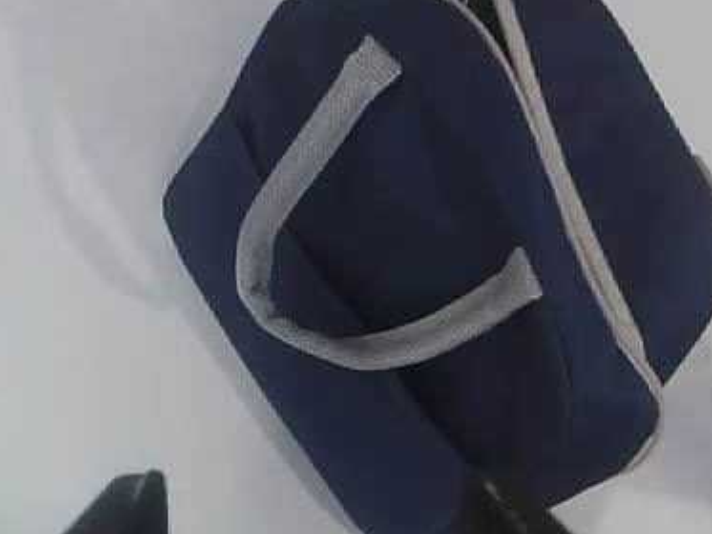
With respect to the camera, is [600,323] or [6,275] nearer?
[600,323]

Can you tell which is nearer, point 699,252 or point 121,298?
point 699,252

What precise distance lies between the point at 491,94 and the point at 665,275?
0.350 ft

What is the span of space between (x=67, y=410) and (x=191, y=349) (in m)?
0.074

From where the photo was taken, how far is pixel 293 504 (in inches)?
19.41

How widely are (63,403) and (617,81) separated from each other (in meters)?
0.310

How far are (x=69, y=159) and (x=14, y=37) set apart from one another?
89 millimetres

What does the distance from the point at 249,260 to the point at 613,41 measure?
7.19 inches

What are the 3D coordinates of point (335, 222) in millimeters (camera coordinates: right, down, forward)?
(-9, -19, 399)

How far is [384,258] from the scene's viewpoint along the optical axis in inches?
15.39

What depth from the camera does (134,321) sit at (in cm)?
50.9

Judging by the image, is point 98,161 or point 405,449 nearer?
point 405,449

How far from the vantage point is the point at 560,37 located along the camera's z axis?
1.334ft

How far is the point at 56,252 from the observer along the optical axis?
0.513 metres

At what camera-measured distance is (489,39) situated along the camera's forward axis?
0.361 meters

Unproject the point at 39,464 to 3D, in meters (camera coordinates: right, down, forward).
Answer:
(-0.160, 0.100, 0.464)

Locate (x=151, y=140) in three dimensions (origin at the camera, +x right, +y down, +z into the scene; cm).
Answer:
(-12.2, -7.6, 55.9)

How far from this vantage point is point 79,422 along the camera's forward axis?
479mm

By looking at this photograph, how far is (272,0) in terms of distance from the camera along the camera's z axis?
0.628 meters

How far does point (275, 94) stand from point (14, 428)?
0.727 ft

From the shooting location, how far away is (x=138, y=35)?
587 millimetres
